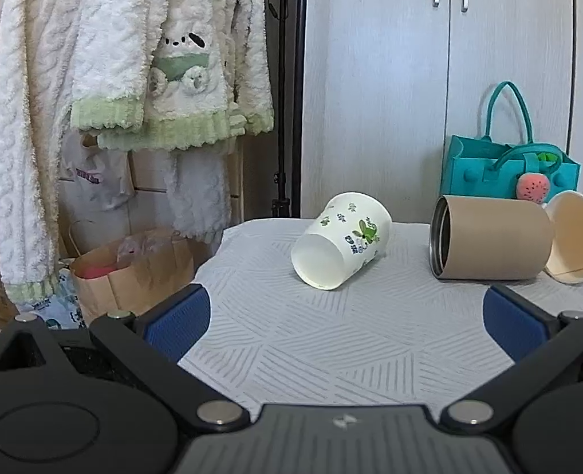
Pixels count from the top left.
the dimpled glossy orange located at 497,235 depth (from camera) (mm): not in the image
teal bag pixel: 506,166
pixel of the paper bag: 131,276
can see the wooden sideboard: false
the tan cup located at 489,238 depth from viewpoint (mm): 328
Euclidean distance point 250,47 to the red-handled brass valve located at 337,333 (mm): not in the image
